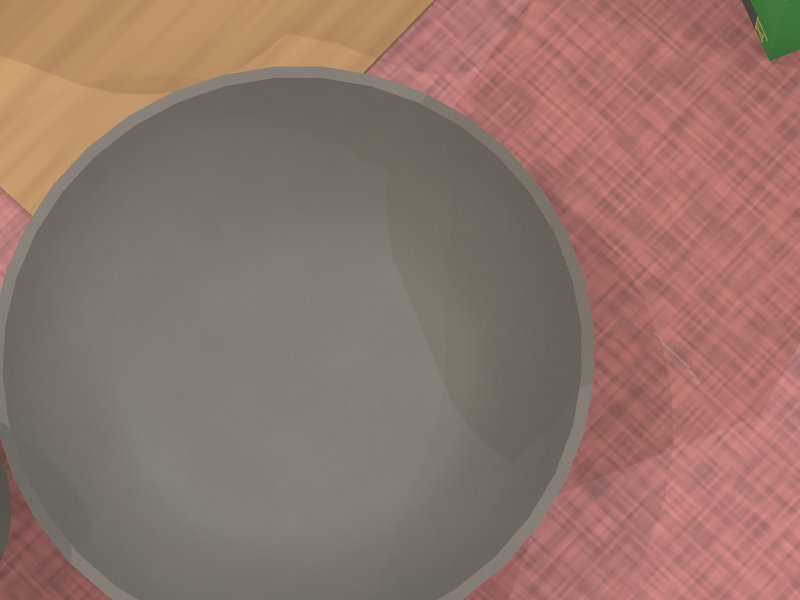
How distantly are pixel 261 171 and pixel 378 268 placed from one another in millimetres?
39

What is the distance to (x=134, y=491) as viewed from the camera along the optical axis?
66.9cm

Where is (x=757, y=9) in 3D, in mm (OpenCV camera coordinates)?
(92, -74, 694)

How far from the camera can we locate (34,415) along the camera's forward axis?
0.660 metres

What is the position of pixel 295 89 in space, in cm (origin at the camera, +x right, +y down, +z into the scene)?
(-2.6, -5.2, 67.4)

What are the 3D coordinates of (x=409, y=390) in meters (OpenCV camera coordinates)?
(0.002, 0.023, 0.679)

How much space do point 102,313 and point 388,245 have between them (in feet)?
0.243

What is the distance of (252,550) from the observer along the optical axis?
667mm

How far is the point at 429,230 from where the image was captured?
2.243 feet

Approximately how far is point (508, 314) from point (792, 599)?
0.325ft

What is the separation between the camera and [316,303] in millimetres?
686

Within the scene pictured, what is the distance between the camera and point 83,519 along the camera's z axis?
65.4 cm

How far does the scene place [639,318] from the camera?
0.687m

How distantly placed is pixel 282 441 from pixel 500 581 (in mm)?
64

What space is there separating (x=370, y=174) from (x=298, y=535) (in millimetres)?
93

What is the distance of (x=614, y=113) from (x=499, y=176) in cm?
5.0

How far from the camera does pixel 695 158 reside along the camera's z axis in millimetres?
698

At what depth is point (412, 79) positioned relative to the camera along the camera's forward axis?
70.6 cm
